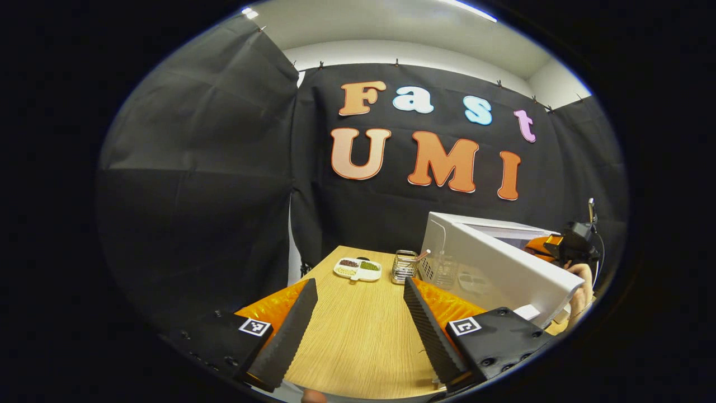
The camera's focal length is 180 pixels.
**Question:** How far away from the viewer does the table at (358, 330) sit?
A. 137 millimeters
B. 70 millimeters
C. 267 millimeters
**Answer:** C

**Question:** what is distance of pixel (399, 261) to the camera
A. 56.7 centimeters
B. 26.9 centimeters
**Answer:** A

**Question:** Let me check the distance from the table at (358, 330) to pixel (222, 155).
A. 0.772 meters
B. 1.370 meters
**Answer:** A

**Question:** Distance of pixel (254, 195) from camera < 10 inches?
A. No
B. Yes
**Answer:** A

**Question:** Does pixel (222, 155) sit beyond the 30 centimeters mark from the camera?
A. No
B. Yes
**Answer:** B

